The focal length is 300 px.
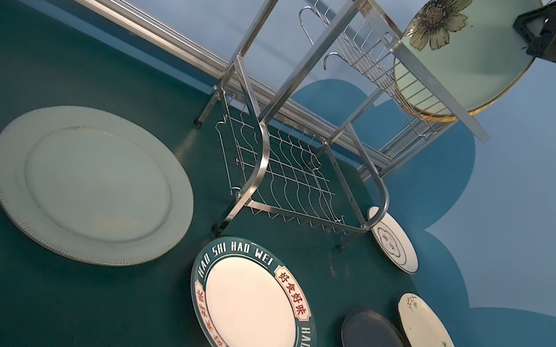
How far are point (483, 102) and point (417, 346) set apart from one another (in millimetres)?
456

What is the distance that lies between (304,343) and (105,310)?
9.95 inches

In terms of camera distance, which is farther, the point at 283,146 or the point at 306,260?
the point at 283,146

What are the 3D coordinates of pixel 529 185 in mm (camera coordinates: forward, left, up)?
(733, -586, -29)

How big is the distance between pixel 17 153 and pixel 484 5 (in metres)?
0.635

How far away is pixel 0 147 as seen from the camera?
0.986 ft

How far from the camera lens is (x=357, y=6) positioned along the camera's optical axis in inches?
13.15

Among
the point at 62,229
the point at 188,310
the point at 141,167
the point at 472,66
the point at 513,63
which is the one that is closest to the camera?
the point at 62,229

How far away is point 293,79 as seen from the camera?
37.3 centimetres

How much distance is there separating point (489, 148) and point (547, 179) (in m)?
0.140

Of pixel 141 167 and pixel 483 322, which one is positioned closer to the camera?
pixel 141 167

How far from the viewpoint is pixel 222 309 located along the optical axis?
14.28 inches

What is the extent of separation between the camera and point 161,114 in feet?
1.726

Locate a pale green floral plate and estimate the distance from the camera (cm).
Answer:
[466, 49], 49.7 cm

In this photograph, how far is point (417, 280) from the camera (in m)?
0.854

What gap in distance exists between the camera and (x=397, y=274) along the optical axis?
0.752 metres

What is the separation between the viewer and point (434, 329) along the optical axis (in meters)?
0.691

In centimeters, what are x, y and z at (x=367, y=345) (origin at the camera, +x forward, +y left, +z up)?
(50.8, -15.3, -27.9)
